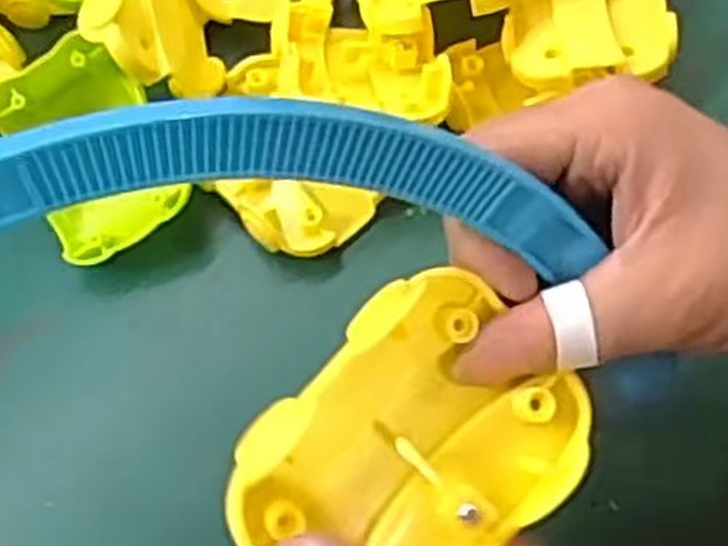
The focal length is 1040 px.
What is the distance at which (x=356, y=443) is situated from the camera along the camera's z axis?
10.11 inches

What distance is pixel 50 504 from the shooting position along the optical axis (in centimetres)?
36.1

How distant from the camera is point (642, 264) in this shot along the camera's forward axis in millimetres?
248

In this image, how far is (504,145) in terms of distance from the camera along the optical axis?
25.1 centimetres

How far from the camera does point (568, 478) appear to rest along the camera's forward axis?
9.95 inches

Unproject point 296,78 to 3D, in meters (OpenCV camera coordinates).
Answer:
(-0.024, -0.070, 0.367)

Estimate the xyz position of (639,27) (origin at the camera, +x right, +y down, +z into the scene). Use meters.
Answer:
(0.104, -0.094, 0.393)

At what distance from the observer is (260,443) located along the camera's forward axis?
24.2cm

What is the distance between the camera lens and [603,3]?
1.313 ft

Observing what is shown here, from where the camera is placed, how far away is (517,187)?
0.792 ft

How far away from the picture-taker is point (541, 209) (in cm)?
25.0
